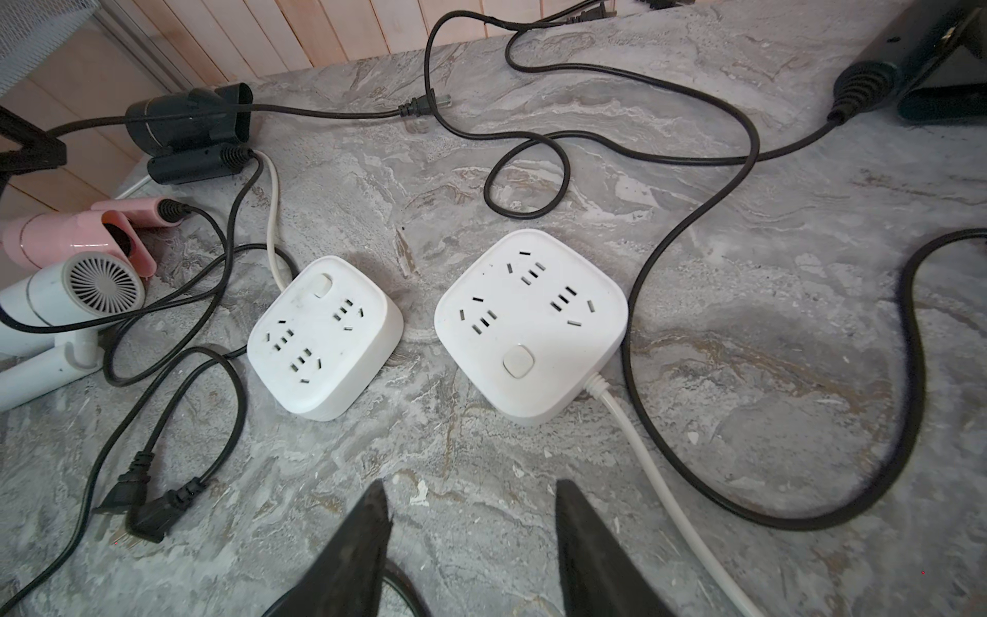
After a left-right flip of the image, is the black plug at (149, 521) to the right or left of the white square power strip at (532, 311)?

Right

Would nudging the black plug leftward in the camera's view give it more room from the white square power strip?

Yes

